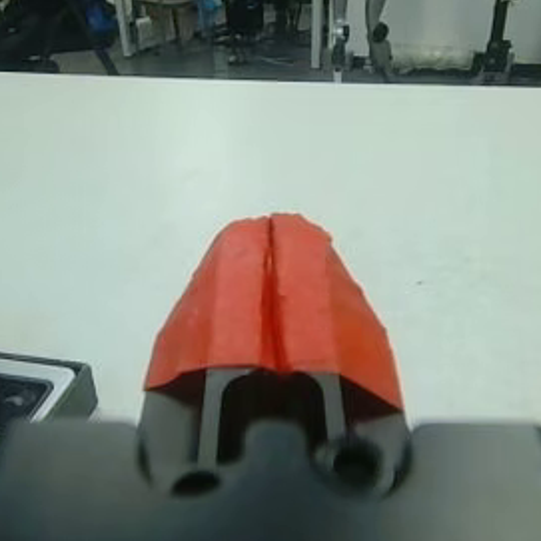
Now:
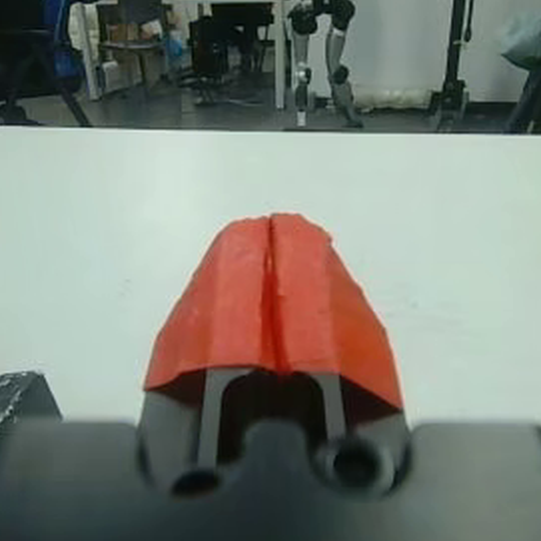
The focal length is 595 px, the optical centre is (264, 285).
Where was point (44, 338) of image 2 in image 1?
[70, 288]
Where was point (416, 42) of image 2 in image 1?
[460, 1]
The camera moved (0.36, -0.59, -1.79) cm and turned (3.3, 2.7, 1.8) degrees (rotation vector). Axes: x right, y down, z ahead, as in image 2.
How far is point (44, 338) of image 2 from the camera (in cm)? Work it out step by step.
Same point in image 1: (70, 288)
Lens distortion: small
Without the rotation = (70, 288) rotated by (-3.3, -2.7, -1.8) degrees = (39, 329)
Shift in y = 329 - 338 = -9 px, too small to triangulate
Depth ~ 32.9 cm
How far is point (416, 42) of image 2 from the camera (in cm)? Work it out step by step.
Same point in image 1: (460, 1)
Lens distortion: small
Without the rotation = (460, 1) rotated by (-3.3, -2.7, -1.8) degrees = (417, 40)
Shift in y = 40 - 42 = -2 px, too small to triangulate
Depth ~ 294.6 cm
